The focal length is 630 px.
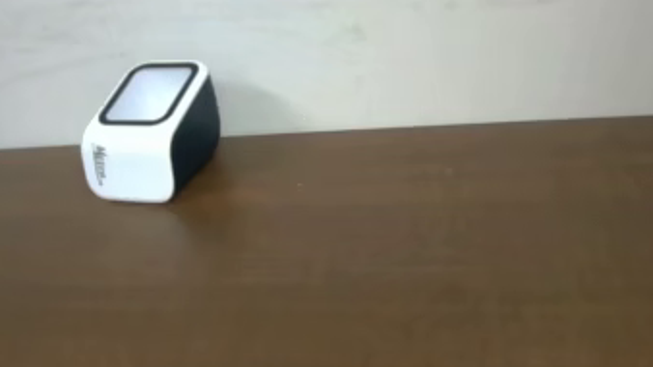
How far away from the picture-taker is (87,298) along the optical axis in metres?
0.432

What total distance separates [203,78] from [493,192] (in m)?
0.275

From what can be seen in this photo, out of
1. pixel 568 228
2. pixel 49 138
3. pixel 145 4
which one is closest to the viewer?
pixel 568 228

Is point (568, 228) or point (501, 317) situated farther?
point (568, 228)

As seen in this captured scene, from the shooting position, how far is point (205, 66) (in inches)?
24.82

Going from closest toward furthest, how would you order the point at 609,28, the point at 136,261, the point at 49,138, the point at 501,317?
the point at 501,317, the point at 136,261, the point at 609,28, the point at 49,138

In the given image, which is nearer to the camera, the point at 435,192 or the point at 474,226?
the point at 474,226

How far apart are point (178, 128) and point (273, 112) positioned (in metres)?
0.134

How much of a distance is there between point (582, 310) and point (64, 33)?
543mm

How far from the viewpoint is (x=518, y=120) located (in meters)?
0.610

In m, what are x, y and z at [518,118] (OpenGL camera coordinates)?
(0.188, 0.063, -0.608)

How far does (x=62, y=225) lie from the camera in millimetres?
533

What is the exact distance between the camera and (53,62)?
0.654 meters

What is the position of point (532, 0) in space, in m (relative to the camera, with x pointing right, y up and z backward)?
(0.183, 0.162, -0.556)

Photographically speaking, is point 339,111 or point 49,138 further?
point 49,138

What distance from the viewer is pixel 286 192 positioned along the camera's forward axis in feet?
1.760

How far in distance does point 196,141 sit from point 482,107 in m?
0.274

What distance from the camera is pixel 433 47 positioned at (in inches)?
23.16

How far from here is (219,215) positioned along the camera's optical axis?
51.6 centimetres

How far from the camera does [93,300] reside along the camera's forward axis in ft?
1.414

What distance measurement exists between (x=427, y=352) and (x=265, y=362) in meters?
0.092

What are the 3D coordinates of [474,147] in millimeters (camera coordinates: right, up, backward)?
(135, 32, -569)

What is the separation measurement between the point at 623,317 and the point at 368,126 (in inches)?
13.42
